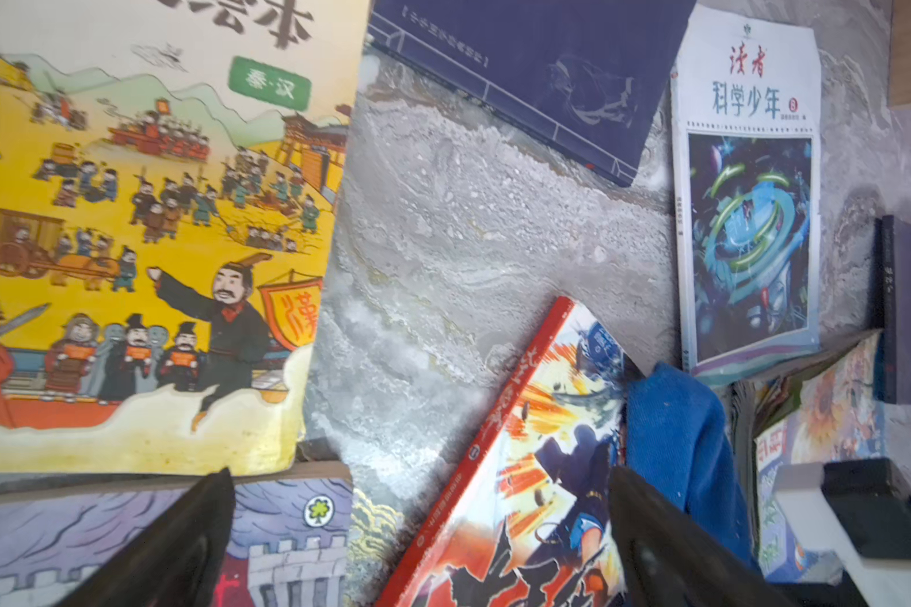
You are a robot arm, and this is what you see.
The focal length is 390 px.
### image from the wrist: is it up or down to get on the book seen at (115, 82)
That's a move up.

### Required end-effector translation to the cover seen at (744, 80), in metres?
The move is 0.253 m to the right, 0.075 m up and 0.269 m forward.

### How far does the hand have to reach forward to get level with the book seen at (115, 82), in metres?
Roughly 0.091 m ahead of the tips.

### The gripper must shift which way to line up with the book seen at (115, 82), left or right?
I'd say left.

